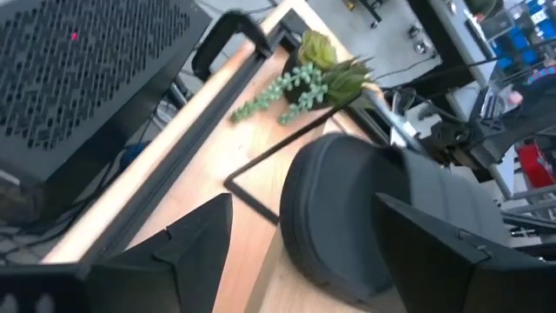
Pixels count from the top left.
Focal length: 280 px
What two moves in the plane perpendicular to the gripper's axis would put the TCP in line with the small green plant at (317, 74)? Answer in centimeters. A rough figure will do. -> 4 centimeters to the right, 3 centimeters up
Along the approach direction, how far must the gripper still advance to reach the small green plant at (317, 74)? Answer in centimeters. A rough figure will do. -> 29 centimeters
